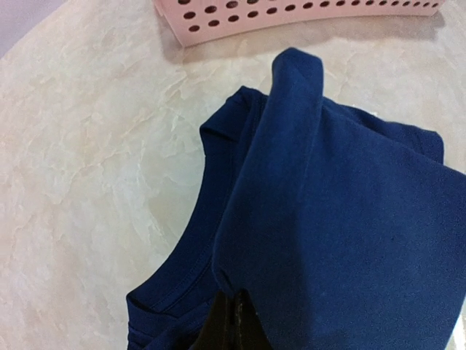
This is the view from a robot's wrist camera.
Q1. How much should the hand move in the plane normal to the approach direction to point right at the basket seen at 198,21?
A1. Shift 2.4 cm to the left and 11.9 cm up.

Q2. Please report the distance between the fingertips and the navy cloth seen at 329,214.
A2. Looks like 6.9 cm.

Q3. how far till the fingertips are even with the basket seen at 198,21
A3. Around 12.1 cm forward.

